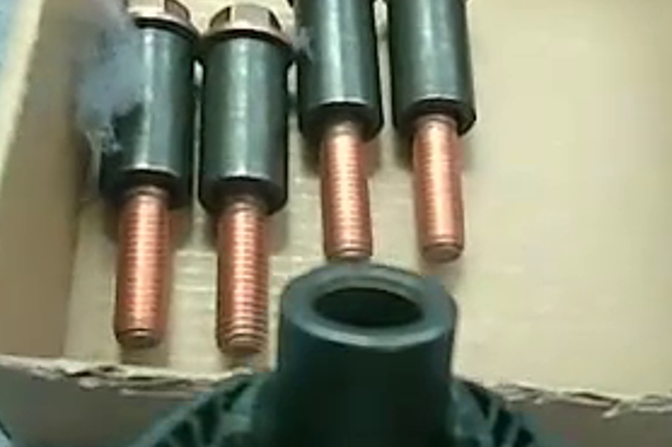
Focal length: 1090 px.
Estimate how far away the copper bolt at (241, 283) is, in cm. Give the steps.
Actual span: about 3.1 cm
Opposite edges: (241, 196), (241, 353)
Span in the image = 353 - 196 = 157 px
Depth = focal length * actual span / span in the image = 1090 * 3.1 / 157 = 21.5 cm
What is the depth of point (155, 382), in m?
0.158
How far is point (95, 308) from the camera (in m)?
0.207
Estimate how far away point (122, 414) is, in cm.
17.1
